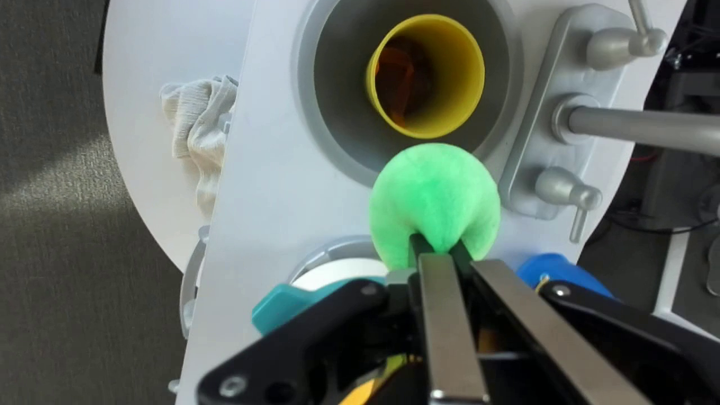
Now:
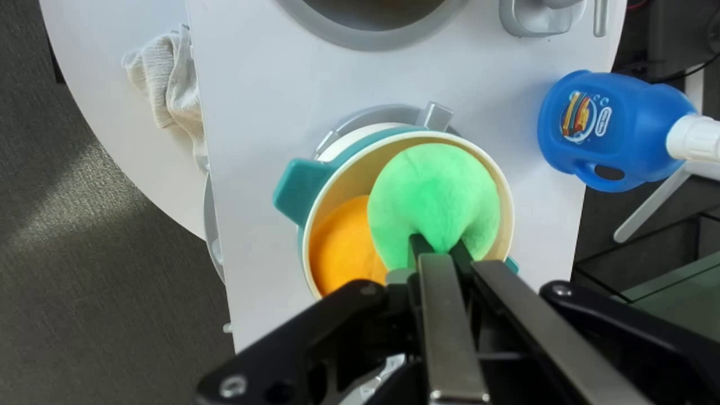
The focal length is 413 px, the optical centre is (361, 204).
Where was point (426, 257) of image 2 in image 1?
on the gripper
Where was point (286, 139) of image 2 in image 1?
[281, 243]
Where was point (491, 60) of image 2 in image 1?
hidden
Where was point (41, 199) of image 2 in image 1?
[36, 171]
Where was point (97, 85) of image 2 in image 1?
[130, 103]
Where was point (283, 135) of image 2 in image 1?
[280, 239]
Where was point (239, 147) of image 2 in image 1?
[238, 239]
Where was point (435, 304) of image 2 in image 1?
on the gripper
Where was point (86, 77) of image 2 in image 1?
[123, 94]
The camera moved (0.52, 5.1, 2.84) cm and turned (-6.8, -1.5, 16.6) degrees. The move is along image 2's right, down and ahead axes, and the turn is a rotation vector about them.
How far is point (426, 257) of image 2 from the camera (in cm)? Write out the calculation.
Same point in image 1: it moves with the camera, so can't triangulate
Depth by eye: about 14.0 cm
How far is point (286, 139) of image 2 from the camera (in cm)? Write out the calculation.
Same point in image 1: (281, 243)
Lens distortion: small
Corrected for the turn = (281, 243) rotated by (6.8, 1.5, -16.6) degrees = (300, 214)
Parallax in y = 214 - 139 = 75 px
Pixels from centre = 214 - 204 = 10 px
Depth = (focal length * move down - pixels from centre * move ahead) / parallax = (413 * 5.1 - 10 * 2.84) / 75 = (2106.3 - 28.4) / 75 = 2077.9 / 75 = 27.7 cm
